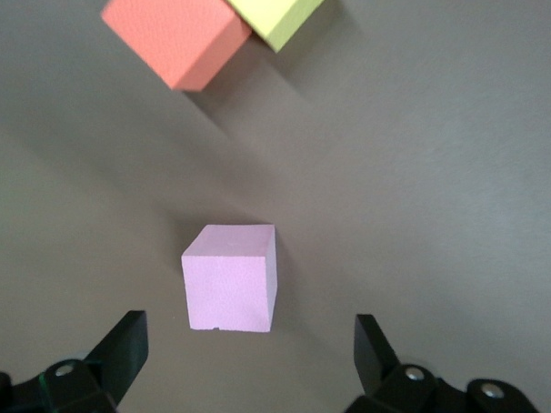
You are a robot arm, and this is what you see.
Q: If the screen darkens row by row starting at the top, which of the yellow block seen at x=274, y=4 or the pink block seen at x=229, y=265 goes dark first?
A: the yellow block
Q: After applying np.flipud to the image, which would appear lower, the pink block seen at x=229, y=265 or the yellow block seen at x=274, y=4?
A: the yellow block
